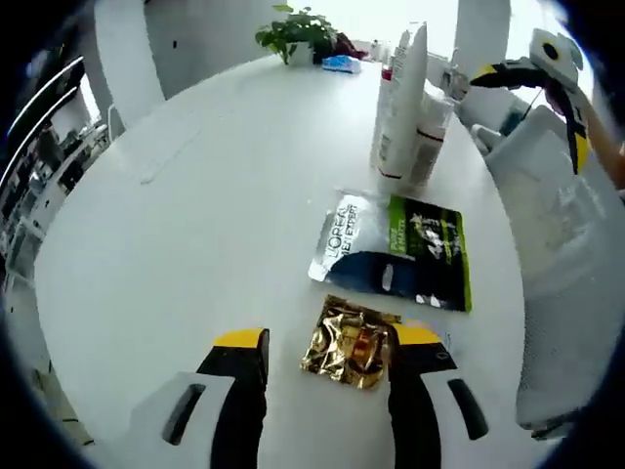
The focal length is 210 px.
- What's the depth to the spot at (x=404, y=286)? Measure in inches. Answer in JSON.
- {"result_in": 6.4}
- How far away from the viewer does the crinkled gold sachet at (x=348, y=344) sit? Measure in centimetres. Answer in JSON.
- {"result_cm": 13.9}
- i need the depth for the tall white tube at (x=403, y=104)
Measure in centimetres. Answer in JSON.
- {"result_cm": 13.1}
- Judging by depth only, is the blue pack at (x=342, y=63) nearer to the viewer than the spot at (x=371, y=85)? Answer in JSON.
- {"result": false}
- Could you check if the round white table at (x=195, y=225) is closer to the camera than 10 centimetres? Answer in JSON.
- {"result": false}
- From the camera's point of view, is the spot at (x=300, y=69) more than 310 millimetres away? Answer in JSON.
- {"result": true}
